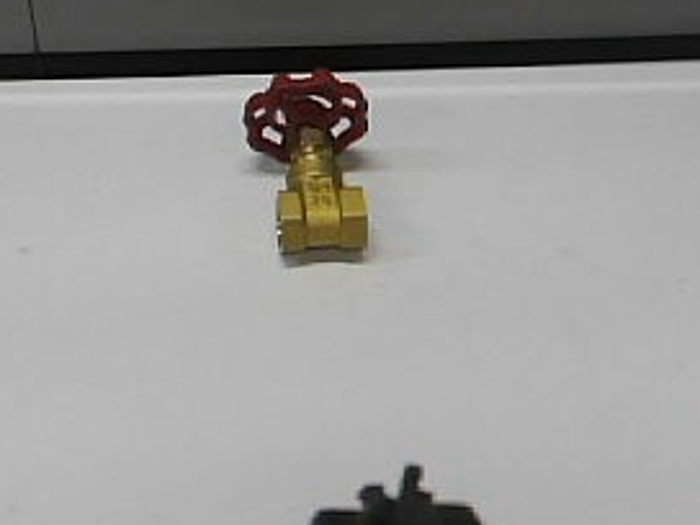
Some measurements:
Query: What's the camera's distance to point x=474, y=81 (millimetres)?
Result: Approximately 600mm.
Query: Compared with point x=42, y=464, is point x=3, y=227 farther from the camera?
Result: Yes.
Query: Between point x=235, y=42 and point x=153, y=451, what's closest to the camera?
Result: Point x=153, y=451.
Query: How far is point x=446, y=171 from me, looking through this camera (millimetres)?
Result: Approximately 546mm.
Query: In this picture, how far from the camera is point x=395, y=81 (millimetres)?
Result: Approximately 597mm.
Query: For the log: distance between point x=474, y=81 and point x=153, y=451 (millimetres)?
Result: Approximately 263mm.
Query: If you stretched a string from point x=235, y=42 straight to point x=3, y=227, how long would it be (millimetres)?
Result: Approximately 152mm.
